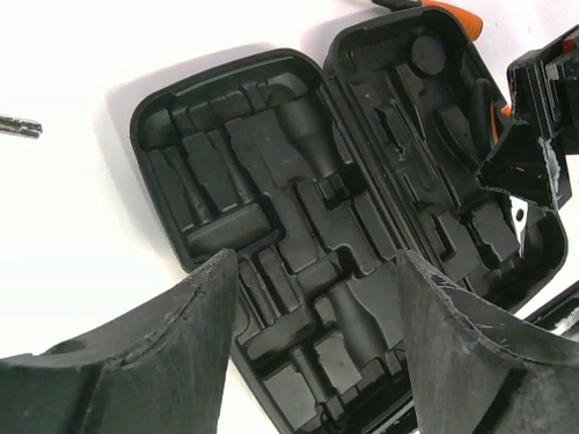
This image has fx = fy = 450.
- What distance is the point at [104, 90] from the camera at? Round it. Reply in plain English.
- About 29 centimeters from the camera.
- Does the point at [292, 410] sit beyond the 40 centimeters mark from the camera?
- No
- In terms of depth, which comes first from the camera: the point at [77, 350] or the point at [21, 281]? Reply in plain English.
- The point at [77, 350] is closest.
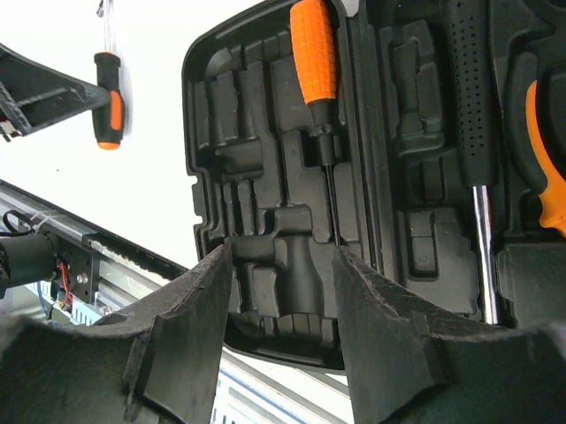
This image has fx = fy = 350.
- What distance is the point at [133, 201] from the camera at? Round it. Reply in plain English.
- About 38 centimeters from the camera.
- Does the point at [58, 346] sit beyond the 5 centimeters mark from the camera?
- No
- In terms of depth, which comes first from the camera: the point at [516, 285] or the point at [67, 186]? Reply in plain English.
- The point at [516, 285] is closest.
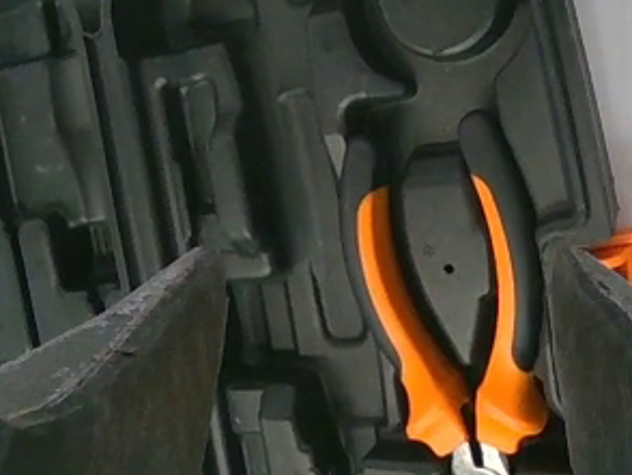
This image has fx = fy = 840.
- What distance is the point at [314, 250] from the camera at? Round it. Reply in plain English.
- About 28 centimeters from the camera.
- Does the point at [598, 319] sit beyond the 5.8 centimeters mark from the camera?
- Yes
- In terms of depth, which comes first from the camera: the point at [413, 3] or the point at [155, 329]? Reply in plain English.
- The point at [155, 329] is closest.
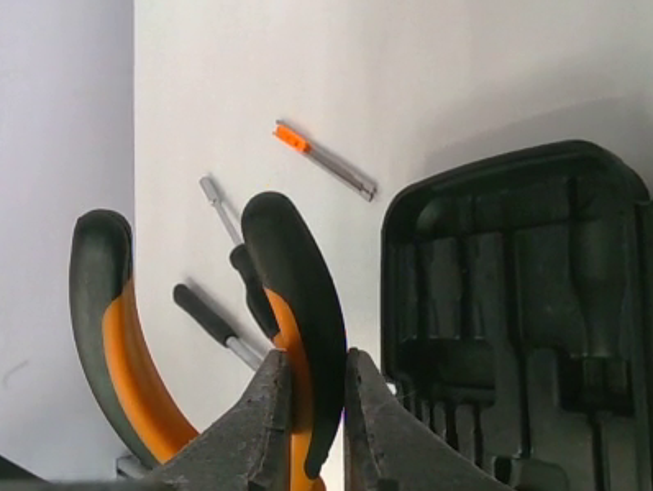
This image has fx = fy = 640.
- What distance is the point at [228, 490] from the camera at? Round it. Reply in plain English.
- About 7 centimeters from the camera.
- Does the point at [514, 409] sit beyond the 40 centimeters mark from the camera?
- No
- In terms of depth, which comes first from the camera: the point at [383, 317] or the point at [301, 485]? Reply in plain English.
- The point at [301, 485] is closest.
